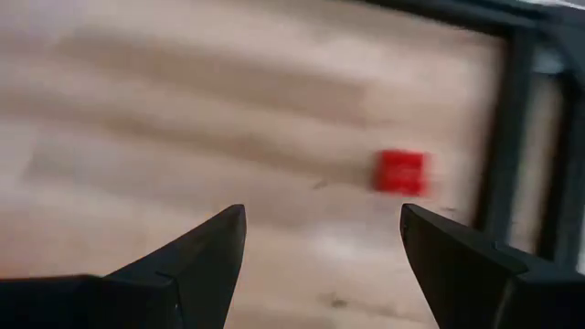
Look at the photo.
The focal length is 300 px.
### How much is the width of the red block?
Something like 3.5 centimeters.

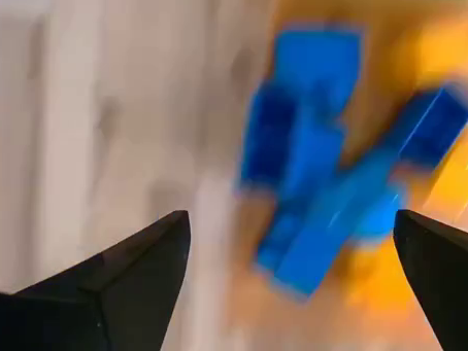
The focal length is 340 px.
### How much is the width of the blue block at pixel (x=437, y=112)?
Something like 4.2 centimeters.

